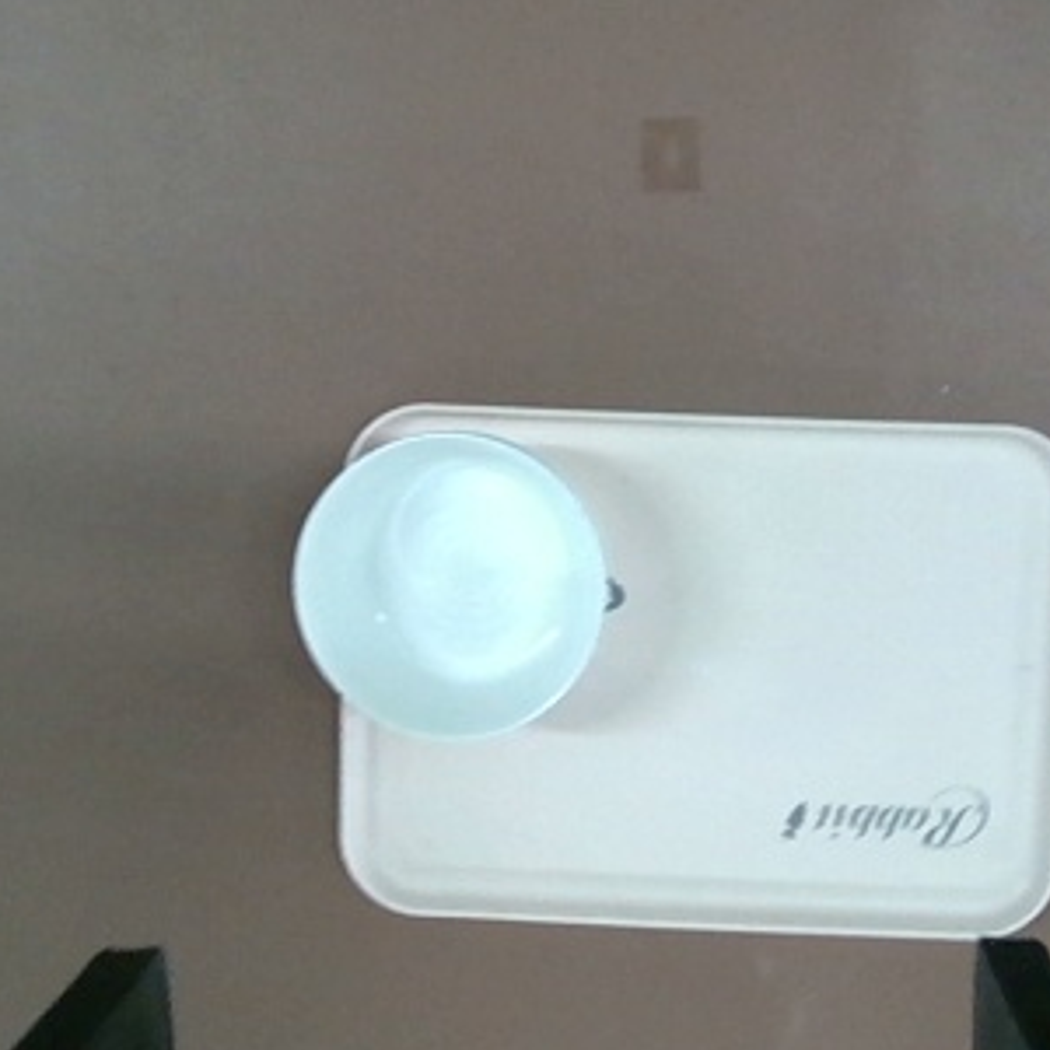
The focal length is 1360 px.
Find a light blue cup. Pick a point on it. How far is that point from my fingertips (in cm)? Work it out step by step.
Where the fingertips would meet: pixel (580, 969), depth ≈ 16.4 cm
Light blue cup: pixel (449, 582), depth ≈ 55.4 cm
Forward = object depth - fingertip depth = 55.4 - 16.4 = 39.0 cm
Right of the fingertips ≈ -7.8 cm
Down from the fingertips ≈ -1.1 cm
Total distance = sqrt(forward^2 + right^2 + down^2) = sqrt(39.0^2 + (-7.8)^2 + (-1.1)^2) = 39.8 cm
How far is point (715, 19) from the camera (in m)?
0.549
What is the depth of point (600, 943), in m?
0.586
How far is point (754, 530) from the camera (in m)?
0.567
